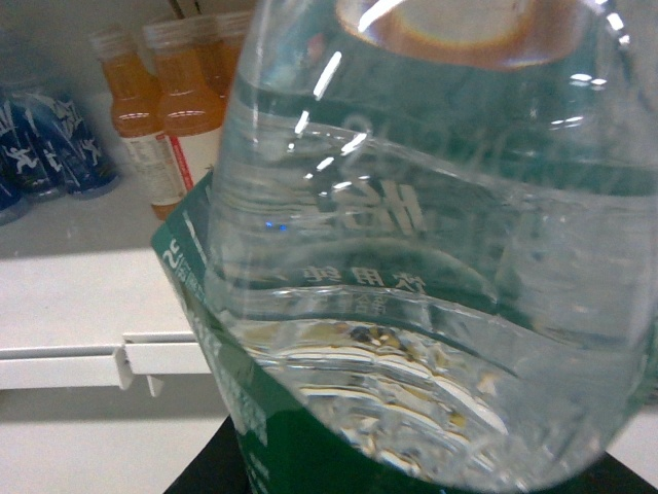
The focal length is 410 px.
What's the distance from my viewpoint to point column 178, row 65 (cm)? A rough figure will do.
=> 36 centimetres
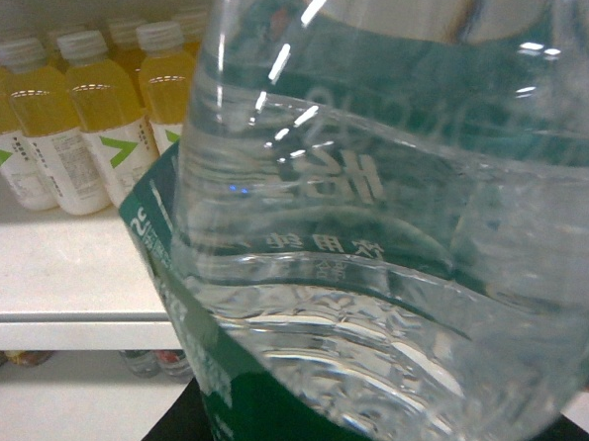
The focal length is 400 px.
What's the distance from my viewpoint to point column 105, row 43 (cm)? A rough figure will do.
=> 38 centimetres
